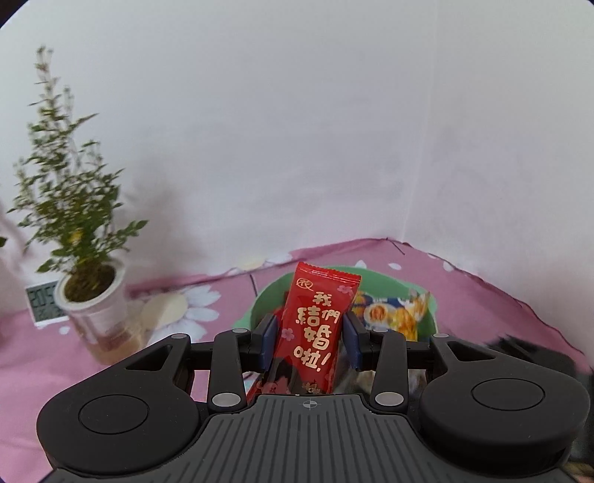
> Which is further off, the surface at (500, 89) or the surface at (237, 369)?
surface at (500, 89)
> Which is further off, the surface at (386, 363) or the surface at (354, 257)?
surface at (354, 257)
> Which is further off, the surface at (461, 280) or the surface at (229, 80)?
surface at (461, 280)
